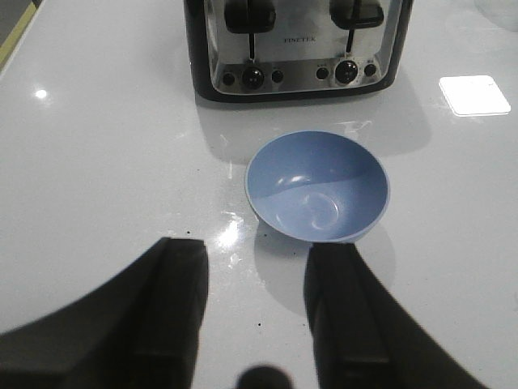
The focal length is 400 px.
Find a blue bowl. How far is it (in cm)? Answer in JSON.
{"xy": [316, 185], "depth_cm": 42.9}
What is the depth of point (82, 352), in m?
0.063
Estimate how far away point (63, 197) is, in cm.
43.3
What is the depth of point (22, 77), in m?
0.569
